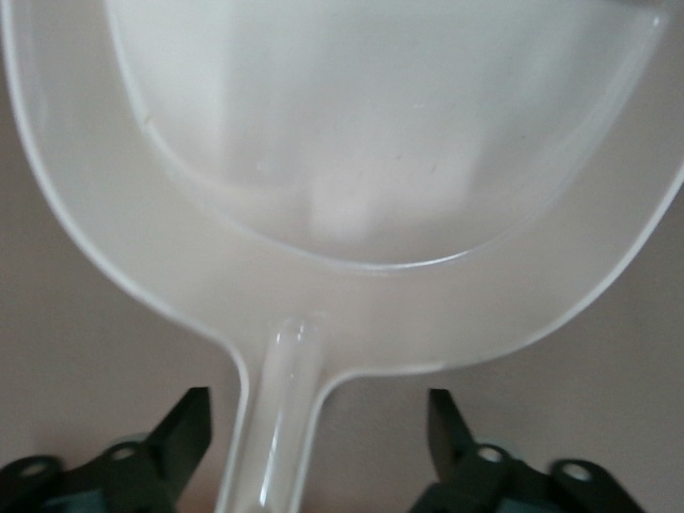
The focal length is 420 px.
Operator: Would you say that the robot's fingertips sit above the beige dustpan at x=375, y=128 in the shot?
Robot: no
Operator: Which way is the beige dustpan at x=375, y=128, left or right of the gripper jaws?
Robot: right
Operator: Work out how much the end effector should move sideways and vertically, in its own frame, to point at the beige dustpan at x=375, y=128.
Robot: right by 2.3 cm, up by 11.6 cm
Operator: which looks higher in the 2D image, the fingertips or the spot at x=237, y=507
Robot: the fingertips
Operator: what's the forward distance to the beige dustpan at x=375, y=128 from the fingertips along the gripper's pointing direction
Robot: 1.7 cm
